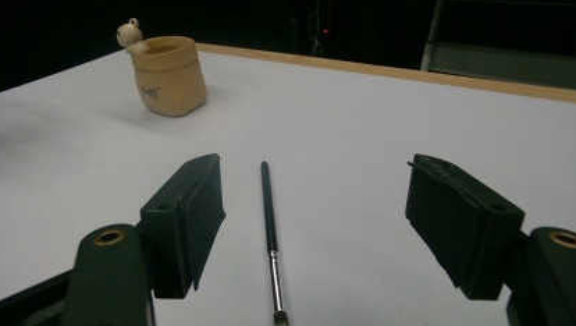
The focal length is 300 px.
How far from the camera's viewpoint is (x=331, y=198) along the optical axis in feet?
0.789

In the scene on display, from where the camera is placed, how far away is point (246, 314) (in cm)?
17.1

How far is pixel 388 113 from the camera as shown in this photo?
34.3cm

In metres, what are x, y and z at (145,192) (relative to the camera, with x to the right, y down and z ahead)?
(-0.123, 0.026, 0.260)

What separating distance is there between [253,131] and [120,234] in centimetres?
26.7

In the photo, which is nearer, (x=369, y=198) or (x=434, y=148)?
(x=369, y=198)

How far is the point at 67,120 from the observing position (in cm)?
37.9

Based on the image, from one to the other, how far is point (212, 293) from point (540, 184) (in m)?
0.258

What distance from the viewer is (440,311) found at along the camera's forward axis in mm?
164

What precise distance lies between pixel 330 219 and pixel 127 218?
0.158 meters

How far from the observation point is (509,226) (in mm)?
64

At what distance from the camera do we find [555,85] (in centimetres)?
131.7

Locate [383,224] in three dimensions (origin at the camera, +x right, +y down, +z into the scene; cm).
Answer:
(6.8, 4.4, 21.6)

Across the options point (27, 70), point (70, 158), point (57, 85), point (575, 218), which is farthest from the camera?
point (27, 70)

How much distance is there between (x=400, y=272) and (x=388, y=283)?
0.037 feet

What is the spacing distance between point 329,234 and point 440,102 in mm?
242

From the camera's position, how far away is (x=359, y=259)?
0.194 meters

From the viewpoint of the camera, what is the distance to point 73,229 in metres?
0.231

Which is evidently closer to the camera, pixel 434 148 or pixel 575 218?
pixel 575 218

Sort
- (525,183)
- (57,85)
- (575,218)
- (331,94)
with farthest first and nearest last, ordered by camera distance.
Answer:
(57,85)
(331,94)
(525,183)
(575,218)

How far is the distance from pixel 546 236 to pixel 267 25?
72.82 inches

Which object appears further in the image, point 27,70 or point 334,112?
point 27,70

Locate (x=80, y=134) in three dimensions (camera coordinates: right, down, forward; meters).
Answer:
(-0.241, -0.033, 0.350)
